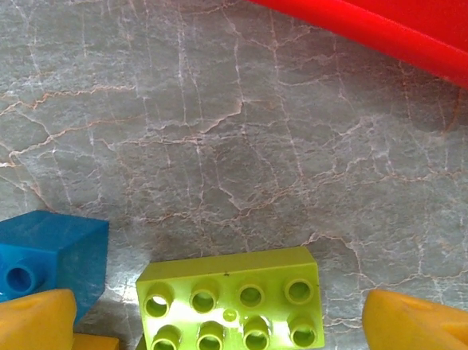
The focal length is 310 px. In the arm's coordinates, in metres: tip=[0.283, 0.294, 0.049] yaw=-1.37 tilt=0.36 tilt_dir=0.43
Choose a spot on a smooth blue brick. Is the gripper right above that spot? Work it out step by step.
Smooth blue brick: pixel (29, 257)
Spot straight below the gripper: (224, 285)
Gap right in the image ≈ -0.057 m
Gap up in the image ≈ 0.014 m
Image right, in the arm's axes = (cos(yaw), sin(yaw)) = (cos(-1.37), sin(-1.37)) = (0.199, -0.980)
Image up, in the arm's axes = (-sin(yaw), cos(yaw)) = (0.980, 0.199)
Move = gap right * image right + gap up * image up = -0.057 * (0.199, -0.980) + 0.014 * (0.980, 0.199) = (0.002, 0.059) m
Goal = tip + move = (0.283, 0.294) + (0.002, 0.059) = (0.285, 0.353) m
Distance to move = sqrt(0.002^2 + 0.059^2) = 0.059 m
Lined up (within 0.02 m)? 0.059 >= 0.02, so no
